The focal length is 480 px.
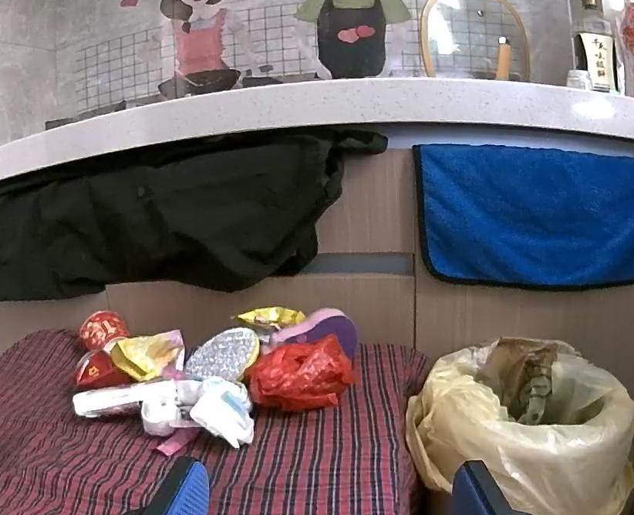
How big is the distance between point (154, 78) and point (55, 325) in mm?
744

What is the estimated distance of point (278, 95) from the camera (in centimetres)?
53.4

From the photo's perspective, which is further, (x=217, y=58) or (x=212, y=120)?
(x=217, y=58)

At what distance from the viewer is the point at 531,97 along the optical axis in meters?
0.490

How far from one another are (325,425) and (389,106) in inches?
13.92

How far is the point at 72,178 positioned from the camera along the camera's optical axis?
0.618 meters

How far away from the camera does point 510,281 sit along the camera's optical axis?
0.549 meters

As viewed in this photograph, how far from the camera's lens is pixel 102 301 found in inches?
25.86

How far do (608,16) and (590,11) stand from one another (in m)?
0.046

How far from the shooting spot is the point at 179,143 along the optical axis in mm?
580

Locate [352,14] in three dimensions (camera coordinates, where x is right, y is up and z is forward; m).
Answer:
(0.079, 0.595, 1.041)

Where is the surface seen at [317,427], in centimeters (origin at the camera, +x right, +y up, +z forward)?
(0.0, -16.2, 43.2)

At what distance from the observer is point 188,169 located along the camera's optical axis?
1.878 feet

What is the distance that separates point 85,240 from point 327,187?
357 millimetres

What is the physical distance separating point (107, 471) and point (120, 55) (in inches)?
44.72

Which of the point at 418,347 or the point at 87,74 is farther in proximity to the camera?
the point at 87,74

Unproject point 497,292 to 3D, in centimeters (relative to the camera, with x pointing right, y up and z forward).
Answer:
(22.8, -3.9, 57.0)

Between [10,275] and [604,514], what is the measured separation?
0.845m

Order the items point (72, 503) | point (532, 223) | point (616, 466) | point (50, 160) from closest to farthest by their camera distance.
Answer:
point (72, 503)
point (616, 466)
point (532, 223)
point (50, 160)

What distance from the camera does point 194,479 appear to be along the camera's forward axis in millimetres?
103

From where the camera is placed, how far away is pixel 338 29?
1.055m

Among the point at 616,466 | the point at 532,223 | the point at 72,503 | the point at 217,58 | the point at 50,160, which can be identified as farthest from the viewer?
the point at 217,58

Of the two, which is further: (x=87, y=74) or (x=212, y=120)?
(x=87, y=74)
